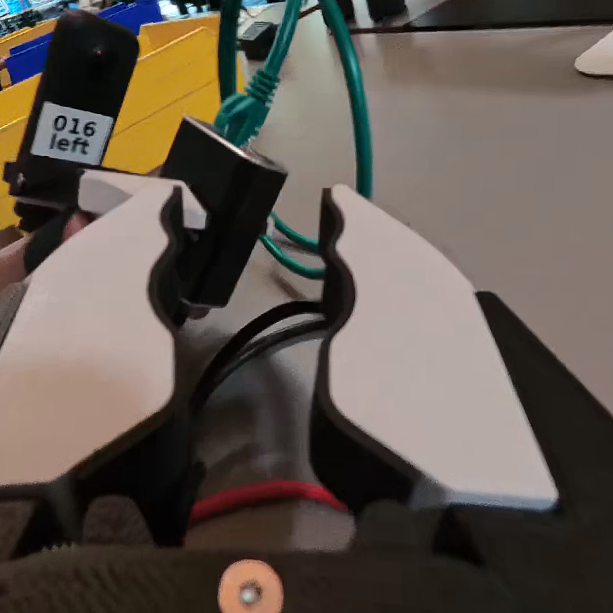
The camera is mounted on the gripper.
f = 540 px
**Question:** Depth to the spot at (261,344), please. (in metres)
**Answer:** It's about 0.277 metres away.

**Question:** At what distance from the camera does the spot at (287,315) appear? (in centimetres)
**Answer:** Depth: 28.6 centimetres.

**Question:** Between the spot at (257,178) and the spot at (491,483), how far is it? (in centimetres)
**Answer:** About 13.5 centimetres.

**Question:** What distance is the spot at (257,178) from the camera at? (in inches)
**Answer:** Depth: 7.2 inches.

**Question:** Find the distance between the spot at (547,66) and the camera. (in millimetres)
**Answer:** Roughly 435 millimetres from the viewpoint.

